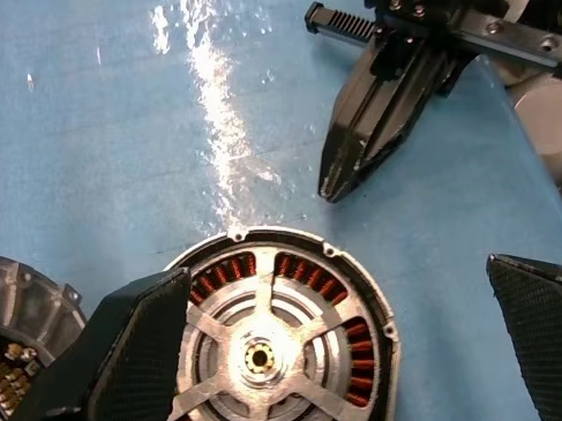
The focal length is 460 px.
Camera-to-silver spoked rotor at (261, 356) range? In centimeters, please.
15.4 centimetres or so.
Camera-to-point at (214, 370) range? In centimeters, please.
15.4 centimetres or so.
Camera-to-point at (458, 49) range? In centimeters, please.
18.1 centimetres or so.
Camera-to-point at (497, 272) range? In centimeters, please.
10.0 centimetres or so.
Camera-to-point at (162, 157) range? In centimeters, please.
22.1 centimetres or so.
